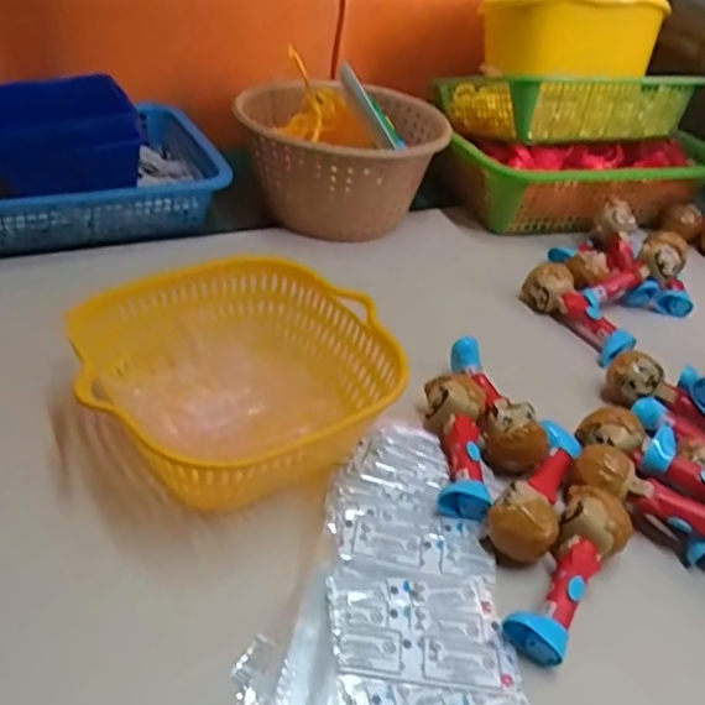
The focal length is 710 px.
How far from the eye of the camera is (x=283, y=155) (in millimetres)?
712

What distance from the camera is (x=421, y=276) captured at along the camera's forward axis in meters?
0.796

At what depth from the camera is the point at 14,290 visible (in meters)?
0.667

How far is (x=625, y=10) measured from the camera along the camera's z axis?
2.624 feet

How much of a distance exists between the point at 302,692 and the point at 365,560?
0.089m

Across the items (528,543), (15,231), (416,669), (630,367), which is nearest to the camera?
(416,669)

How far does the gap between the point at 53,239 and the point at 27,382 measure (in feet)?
0.500

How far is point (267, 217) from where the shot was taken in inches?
31.63

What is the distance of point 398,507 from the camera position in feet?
1.562

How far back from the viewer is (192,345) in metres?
0.553

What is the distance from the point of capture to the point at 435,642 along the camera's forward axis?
0.403 meters

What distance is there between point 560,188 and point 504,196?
69 mm

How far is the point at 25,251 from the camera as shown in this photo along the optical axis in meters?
0.685

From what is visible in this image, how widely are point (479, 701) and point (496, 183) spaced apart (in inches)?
21.92

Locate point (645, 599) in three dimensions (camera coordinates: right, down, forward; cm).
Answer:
(19.0, 16.0, 46.0)

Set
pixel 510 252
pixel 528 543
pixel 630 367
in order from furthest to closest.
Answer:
pixel 510 252
pixel 630 367
pixel 528 543

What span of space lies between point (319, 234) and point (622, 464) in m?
0.422

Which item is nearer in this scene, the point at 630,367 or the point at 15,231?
the point at 630,367

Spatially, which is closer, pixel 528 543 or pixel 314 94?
pixel 528 543

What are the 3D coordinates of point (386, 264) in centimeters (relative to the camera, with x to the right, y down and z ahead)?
(3.8, -9.8, 78.9)

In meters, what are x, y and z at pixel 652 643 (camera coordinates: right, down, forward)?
(0.185, 0.180, 0.437)

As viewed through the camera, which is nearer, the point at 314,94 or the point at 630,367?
the point at 630,367

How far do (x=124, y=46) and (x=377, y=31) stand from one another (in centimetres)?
32.1
